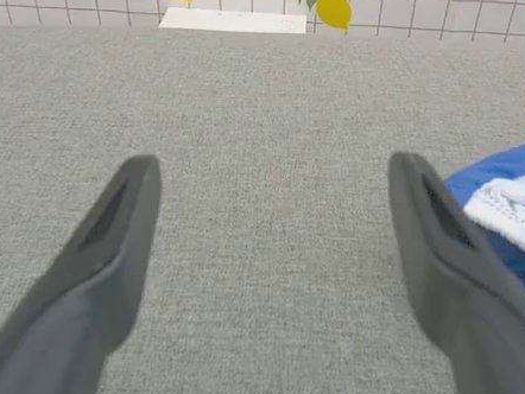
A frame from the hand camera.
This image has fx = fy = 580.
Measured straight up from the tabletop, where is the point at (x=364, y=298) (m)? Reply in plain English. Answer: Its height is 0.000 meters.
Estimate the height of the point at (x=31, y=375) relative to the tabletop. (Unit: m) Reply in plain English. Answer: Its height is 0.111 meters.
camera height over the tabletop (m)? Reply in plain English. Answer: It's 0.172 meters up.
